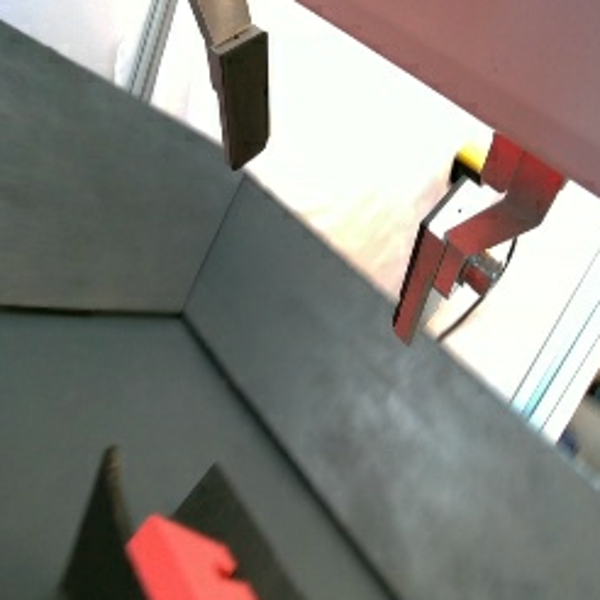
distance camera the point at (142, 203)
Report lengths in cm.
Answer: About 46 centimeters from the camera.
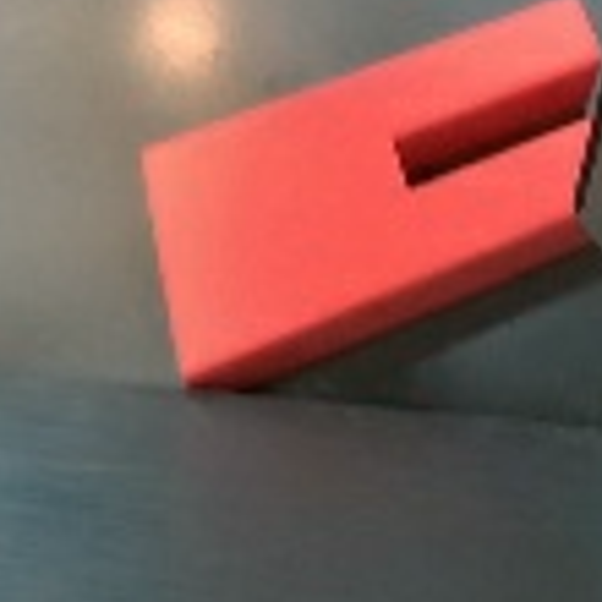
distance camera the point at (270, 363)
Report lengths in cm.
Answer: About 17 centimeters from the camera.
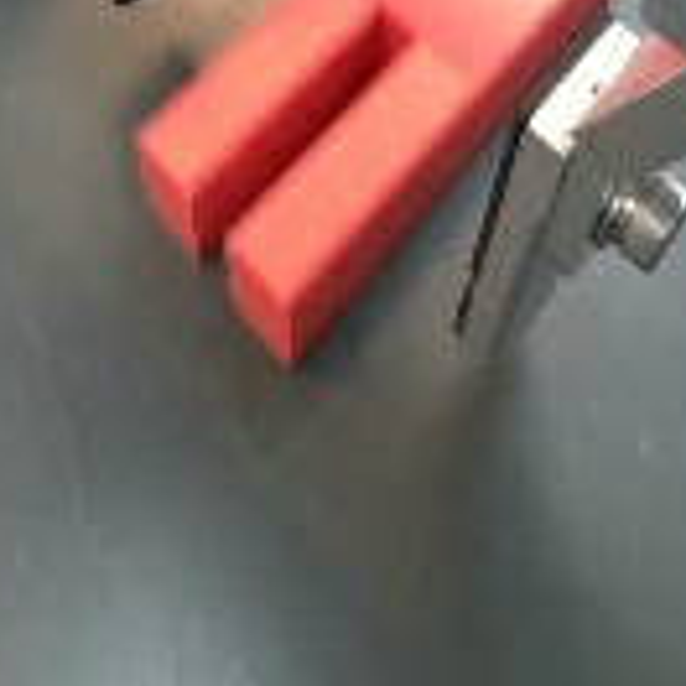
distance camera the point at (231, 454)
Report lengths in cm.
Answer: About 14 centimeters from the camera.
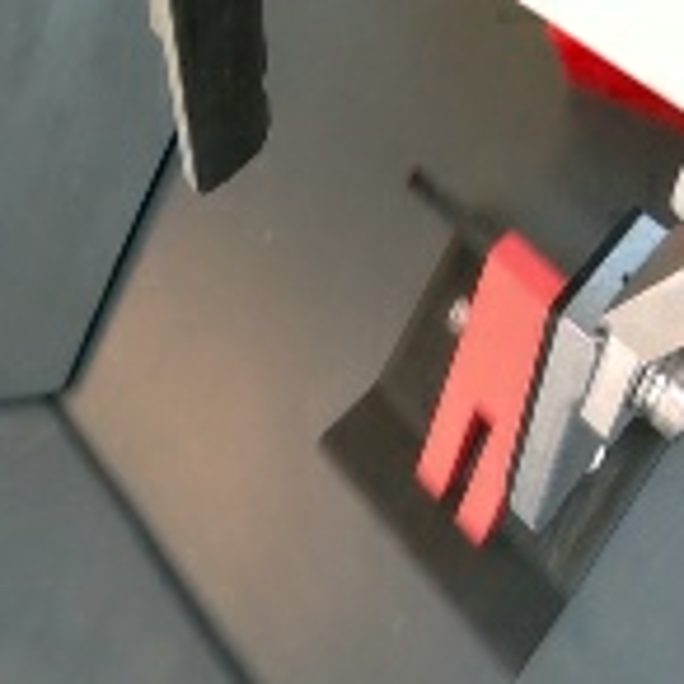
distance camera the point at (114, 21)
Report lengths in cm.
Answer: About 41 centimeters from the camera.
